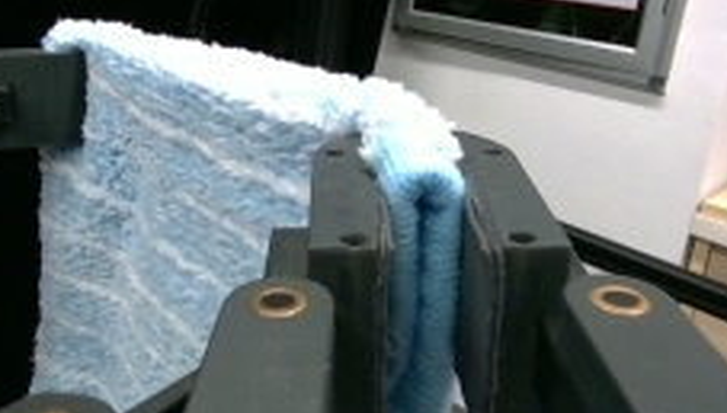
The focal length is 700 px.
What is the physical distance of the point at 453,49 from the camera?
1487 millimetres

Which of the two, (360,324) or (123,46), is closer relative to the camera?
(360,324)

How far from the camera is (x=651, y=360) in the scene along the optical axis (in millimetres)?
64

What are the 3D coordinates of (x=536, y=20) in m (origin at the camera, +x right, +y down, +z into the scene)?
(0.338, -0.363, 1.339)

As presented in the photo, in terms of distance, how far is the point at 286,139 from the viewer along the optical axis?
124 mm

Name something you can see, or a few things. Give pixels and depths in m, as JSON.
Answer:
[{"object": "towel", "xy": [200, 228], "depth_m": 0.156}]

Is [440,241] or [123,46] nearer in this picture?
[440,241]

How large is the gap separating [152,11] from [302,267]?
1.298 meters

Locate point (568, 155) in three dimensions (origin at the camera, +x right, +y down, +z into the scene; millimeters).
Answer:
(397, -101, 1352)

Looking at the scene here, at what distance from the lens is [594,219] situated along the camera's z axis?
1343 mm

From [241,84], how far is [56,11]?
1.151 meters

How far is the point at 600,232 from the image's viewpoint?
1.338 metres

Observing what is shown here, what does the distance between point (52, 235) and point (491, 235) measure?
0.146 metres

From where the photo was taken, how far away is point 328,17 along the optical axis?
1.335 m

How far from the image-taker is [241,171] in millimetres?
139

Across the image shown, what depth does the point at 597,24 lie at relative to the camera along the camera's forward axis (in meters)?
1.258

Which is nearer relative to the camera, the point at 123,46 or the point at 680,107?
the point at 123,46

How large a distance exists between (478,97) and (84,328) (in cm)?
133.9
